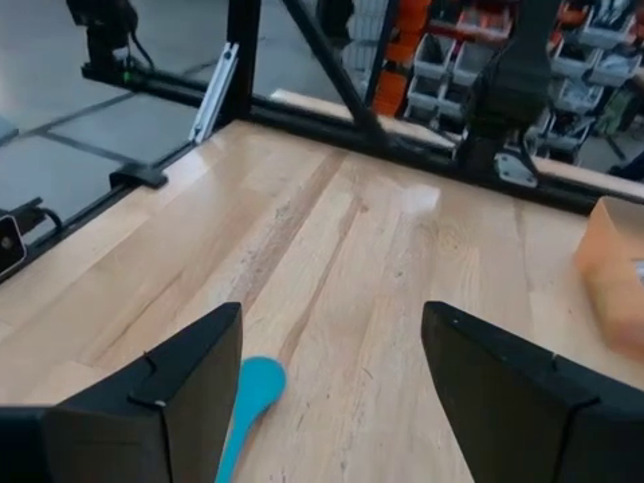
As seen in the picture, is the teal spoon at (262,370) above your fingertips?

No.

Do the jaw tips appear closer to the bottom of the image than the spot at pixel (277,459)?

No.

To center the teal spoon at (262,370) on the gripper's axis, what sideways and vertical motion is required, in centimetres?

Move the gripper 3.0 centimetres to the left and 13.3 centimetres down.

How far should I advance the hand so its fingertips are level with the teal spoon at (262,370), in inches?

6.1 inches ahead.

